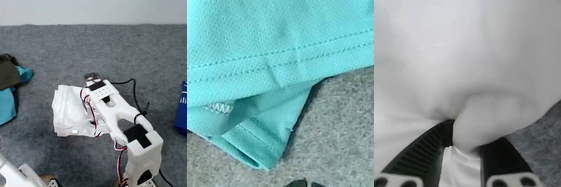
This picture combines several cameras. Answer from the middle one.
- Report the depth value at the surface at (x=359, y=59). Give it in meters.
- 0.181 meters.
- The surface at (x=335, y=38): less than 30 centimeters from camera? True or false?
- True.
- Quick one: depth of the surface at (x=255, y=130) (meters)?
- 0.211 meters.
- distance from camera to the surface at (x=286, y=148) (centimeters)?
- 22.9 centimeters.
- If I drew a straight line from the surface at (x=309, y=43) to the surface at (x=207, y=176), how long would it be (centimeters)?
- 11.9 centimeters.
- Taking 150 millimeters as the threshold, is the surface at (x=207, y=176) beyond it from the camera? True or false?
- True.
